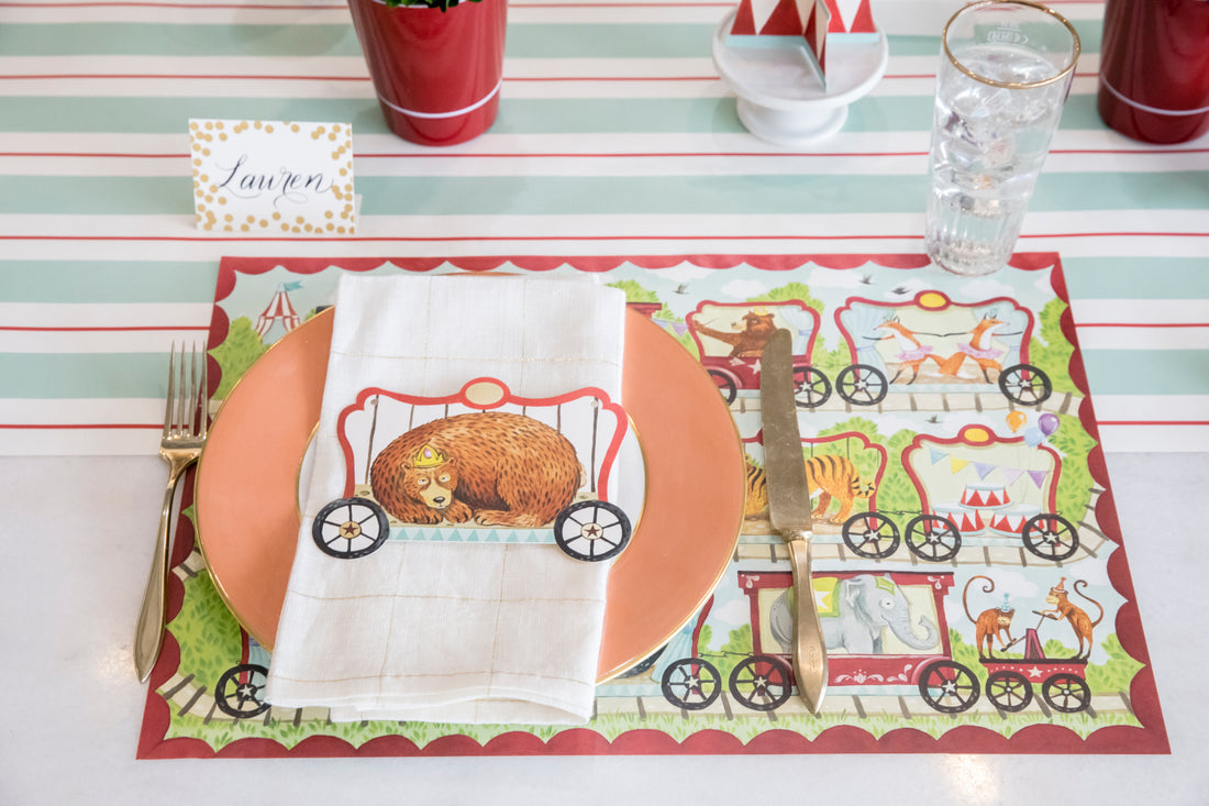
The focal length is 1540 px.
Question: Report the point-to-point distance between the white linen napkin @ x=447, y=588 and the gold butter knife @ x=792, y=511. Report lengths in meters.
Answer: Somewhere around 0.170 meters.

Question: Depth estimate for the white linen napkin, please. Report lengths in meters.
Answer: About 0.687 meters.

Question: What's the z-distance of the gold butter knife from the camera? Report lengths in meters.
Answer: Maybe 0.737 meters.

